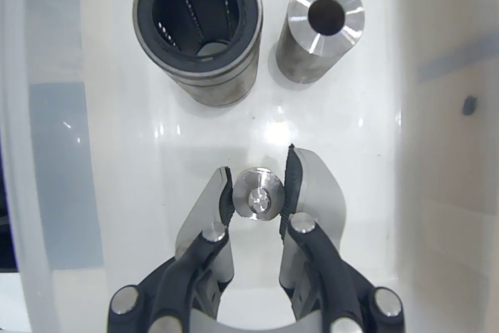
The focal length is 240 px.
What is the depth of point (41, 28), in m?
0.151
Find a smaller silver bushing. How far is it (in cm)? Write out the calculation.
Pixel: (326, 17)
Edge pixels: (284, 21), (357, 41)
Apparent span = sqrt((357 - 284)^2 + (41 - 21)^2) = 76 px
Actual span: about 3.6 cm
Distance = focal length * actual span / apparent span = 240 * 3.6 / 76 = 11.4 cm
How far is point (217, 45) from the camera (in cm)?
15.2
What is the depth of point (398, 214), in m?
0.176
